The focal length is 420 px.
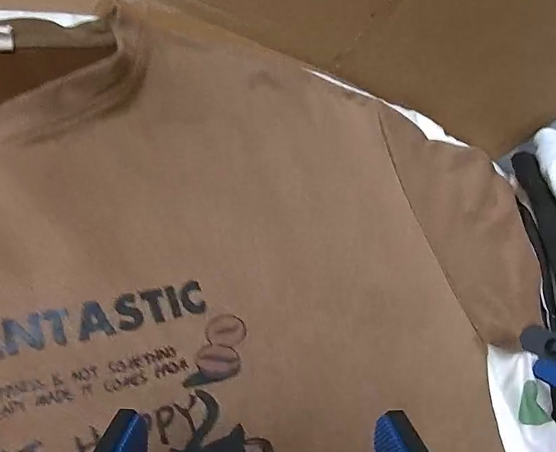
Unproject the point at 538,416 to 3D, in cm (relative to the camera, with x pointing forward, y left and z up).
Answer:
(26.8, -21.5, -14.1)

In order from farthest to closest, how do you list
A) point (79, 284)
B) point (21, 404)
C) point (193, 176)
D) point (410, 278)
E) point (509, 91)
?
1. point (509, 91)
2. point (410, 278)
3. point (193, 176)
4. point (79, 284)
5. point (21, 404)

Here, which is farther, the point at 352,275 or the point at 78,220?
the point at 352,275

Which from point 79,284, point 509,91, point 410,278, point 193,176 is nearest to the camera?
point 79,284

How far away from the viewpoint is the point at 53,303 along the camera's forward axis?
15.1cm

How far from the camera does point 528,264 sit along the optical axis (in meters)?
0.333

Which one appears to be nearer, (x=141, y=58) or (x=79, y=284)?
(x=79, y=284)

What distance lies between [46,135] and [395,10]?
28.3 centimetres

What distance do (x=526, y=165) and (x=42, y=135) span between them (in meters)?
0.423

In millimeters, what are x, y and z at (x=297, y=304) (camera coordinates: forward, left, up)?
(211, -10, -40)

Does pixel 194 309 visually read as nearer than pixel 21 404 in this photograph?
No

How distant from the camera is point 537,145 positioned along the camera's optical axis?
385 millimetres

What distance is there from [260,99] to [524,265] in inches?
10.53

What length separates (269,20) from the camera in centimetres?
33.1

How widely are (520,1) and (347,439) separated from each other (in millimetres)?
368

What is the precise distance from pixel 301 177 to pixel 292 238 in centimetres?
4.4

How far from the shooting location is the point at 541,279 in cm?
32.8

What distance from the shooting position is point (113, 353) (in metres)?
0.155

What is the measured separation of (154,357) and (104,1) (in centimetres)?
29.1

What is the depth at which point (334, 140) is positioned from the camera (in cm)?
28.2

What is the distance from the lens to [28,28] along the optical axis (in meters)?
0.207

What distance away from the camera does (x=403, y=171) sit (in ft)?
1.026

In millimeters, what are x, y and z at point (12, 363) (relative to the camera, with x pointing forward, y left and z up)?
(132, 102, -48)
